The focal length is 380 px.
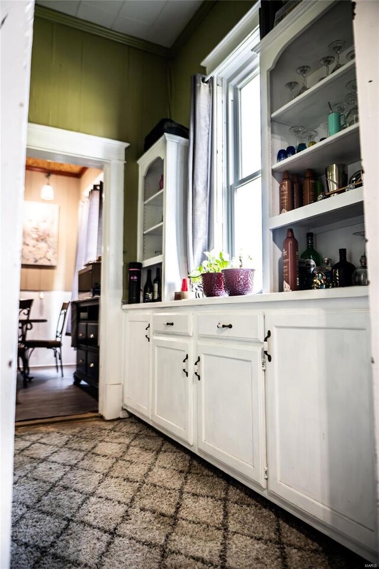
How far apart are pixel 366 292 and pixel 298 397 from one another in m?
0.47

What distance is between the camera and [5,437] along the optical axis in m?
0.50

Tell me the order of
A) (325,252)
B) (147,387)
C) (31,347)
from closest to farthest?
1. (325,252)
2. (147,387)
3. (31,347)

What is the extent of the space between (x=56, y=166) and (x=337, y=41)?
17.6 ft

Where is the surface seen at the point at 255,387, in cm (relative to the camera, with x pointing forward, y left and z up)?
(154, -27, -42)

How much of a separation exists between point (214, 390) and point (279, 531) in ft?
2.06

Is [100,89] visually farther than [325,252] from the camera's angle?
Yes

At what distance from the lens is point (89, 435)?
2.54 m

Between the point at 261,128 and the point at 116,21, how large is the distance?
2202 millimetres

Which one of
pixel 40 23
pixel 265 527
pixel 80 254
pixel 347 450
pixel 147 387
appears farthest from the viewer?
pixel 80 254

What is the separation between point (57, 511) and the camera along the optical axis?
59.9 inches

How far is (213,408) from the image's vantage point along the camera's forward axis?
1.81 metres

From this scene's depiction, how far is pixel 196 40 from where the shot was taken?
123 inches

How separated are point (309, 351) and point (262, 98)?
129 centimetres

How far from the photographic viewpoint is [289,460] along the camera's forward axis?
54.1 inches

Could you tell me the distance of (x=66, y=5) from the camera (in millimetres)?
3047

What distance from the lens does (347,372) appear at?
1180mm

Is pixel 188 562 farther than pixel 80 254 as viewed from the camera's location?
No

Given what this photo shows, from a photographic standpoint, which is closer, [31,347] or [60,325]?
[31,347]

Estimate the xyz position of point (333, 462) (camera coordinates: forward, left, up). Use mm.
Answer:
(1203, -457, -566)

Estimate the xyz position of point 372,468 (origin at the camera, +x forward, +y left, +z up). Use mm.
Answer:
(1079, -520, -523)

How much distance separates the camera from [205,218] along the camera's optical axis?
2.63m

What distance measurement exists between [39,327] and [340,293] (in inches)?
216
